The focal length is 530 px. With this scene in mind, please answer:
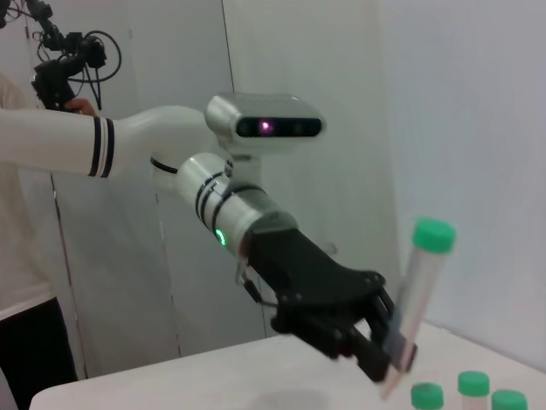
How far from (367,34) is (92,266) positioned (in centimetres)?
126.9

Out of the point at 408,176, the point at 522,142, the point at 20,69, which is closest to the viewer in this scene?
the point at 522,142

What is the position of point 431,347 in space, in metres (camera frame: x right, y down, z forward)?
(0.230, 0.207, 0.768)

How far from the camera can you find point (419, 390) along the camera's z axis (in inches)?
14.09

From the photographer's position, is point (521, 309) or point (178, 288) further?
point (178, 288)

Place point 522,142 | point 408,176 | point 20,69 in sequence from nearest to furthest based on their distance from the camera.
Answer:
point 522,142 < point 408,176 < point 20,69

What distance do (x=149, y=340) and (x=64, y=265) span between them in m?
0.420

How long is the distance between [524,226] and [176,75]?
4.572 ft

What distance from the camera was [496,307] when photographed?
2.392ft

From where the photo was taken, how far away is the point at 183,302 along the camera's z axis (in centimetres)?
200.2

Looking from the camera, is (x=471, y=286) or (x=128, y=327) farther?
(x=128, y=327)

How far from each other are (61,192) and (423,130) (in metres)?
1.305

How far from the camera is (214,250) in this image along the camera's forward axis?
6.506ft

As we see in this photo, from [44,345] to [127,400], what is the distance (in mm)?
709

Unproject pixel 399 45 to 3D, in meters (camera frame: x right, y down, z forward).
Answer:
(0.201, -0.253, 0.845)

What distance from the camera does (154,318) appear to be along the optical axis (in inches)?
76.65

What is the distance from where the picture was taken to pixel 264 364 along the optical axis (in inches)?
29.84

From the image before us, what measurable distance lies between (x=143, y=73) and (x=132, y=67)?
0.040m

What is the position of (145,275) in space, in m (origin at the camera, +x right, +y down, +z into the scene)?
(-0.462, 0.257, 1.929)

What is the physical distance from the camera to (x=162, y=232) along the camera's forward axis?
1.944 meters

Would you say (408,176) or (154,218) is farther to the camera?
(154,218)

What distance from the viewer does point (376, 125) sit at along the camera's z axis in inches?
37.92

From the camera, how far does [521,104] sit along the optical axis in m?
0.633
